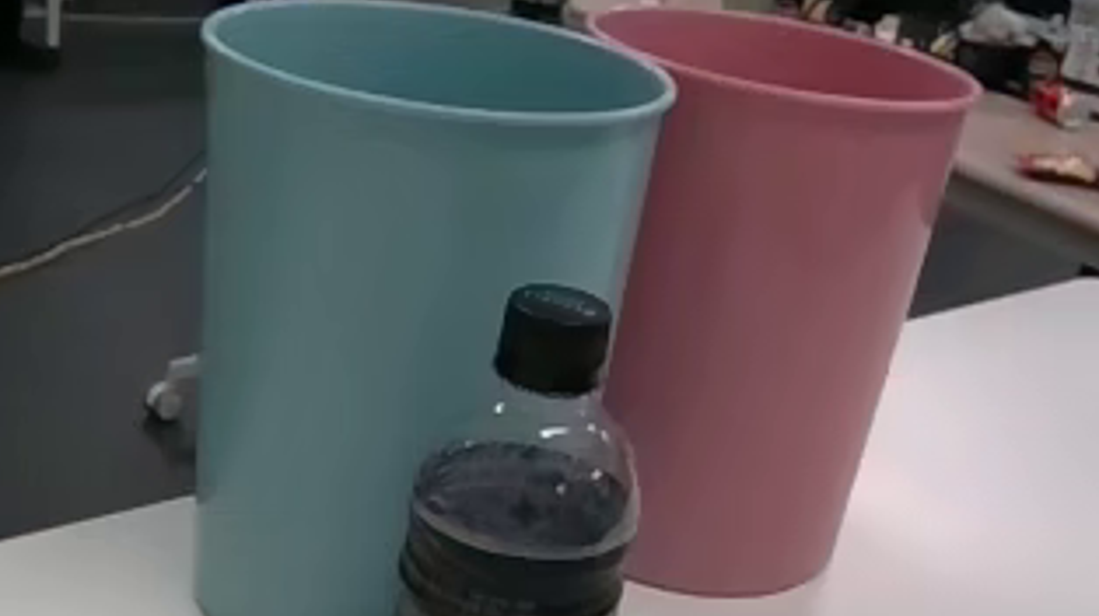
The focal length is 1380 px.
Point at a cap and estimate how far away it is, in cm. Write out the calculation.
Position in the image: (551, 341)
Edges: (543, 393), (567, 287)
Span in the image = √((567 − 543)² + (393 − 287)²) = 109 px
Actual span ≈ 3.2 cm
Distance from the camera = focal length × actual span / span in the image = 1380 × 3.2 / 109 = 40.5 cm
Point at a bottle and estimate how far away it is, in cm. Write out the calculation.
Position in the image: (512, 565)
Edges: (403, 556), (616, 601)
Span in the image = √((616 − 403)² + (601 − 556)²) = 218 px
Actual span ≈ 6.4 cm
Distance from the camera = focal length × actual span / span in the image = 1380 × 6.4 / 218 = 40.5 cm
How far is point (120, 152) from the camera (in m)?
3.840
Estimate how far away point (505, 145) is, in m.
0.416
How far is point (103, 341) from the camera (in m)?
2.698
